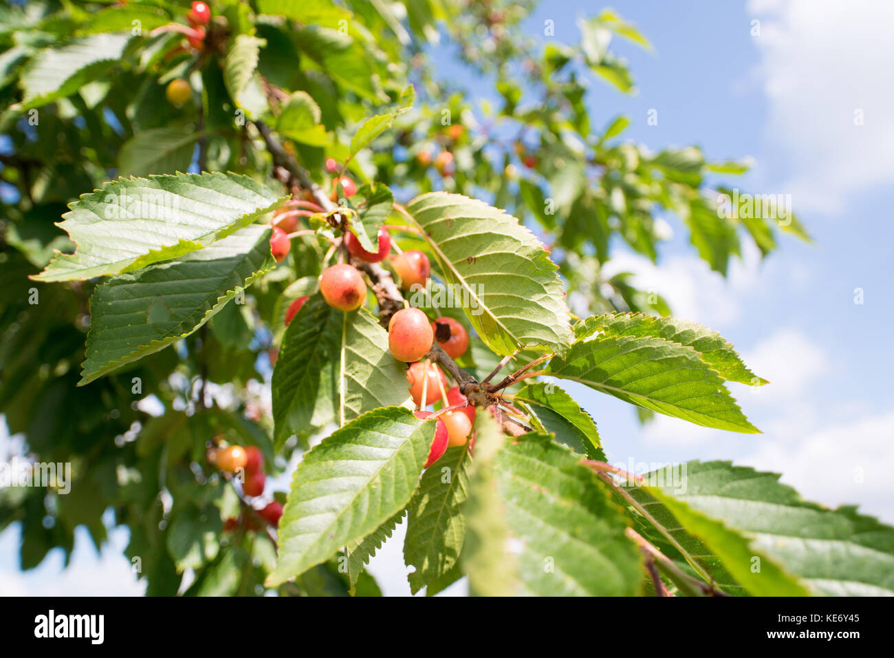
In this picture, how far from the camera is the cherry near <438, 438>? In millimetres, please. The distance between the lens and the cherry near <438, 438> is 226 mm.
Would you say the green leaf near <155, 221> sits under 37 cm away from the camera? Yes
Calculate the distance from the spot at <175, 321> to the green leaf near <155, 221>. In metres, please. Straight-line distance, the spot at <175, 321> to the green leaf near <155, 221>: 0.04 m.
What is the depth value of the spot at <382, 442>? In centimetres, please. The camera is separated from the spot at <382, 442> by 22 cm.
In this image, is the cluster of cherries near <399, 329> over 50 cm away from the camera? No
